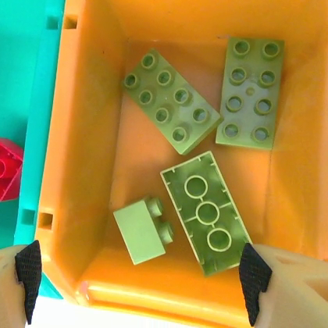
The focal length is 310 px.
What forward distance along the gripper's pointing direction separates the fingertips from the orange bin located at (87, 55) (cm)? Answer: roughly 8 cm
wrist view, fingers at the orange bin located at (87, 55), up or down? Answer: up
Relative to my gripper, is the orange bin located at (87, 55) on the left or the right? Answer: left
